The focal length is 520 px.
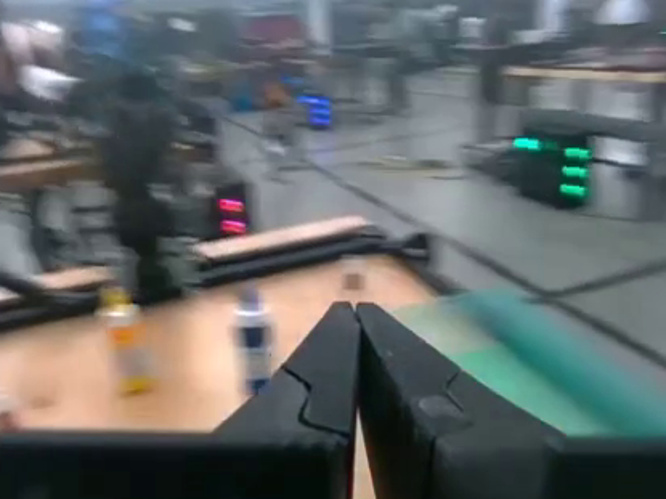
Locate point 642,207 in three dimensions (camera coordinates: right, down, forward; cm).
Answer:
(201.6, -27.3, 347.2)

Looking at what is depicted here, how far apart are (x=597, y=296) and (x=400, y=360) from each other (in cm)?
271.8

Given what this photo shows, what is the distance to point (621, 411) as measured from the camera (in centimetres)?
44.2

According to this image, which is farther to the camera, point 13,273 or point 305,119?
point 305,119

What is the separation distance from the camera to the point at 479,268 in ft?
9.467

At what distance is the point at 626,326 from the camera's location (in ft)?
7.313

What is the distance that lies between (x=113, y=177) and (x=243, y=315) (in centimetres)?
30.1

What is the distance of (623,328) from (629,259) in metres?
0.784

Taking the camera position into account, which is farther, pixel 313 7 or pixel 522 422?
pixel 313 7

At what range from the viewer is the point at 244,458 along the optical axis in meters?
0.034

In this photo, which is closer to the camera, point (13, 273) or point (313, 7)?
point (13, 273)

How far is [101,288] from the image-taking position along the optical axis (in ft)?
2.489

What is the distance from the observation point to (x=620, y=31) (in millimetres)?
3554

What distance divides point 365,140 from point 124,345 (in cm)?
469.2

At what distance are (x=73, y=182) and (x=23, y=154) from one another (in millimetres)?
271

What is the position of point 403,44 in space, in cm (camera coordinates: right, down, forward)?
(64.8, -190.4, 483.0)

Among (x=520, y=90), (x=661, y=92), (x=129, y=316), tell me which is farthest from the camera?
(x=520, y=90)

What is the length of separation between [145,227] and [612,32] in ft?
12.729

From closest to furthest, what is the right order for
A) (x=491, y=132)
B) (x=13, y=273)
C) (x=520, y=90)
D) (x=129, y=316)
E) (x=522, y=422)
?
1. (x=522, y=422)
2. (x=129, y=316)
3. (x=13, y=273)
4. (x=520, y=90)
5. (x=491, y=132)

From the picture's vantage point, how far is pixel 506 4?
4.160 metres

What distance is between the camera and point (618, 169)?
3672 millimetres

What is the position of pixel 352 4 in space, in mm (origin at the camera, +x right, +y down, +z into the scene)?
(167, -2201, 4639)

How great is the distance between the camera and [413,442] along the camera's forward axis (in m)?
0.075
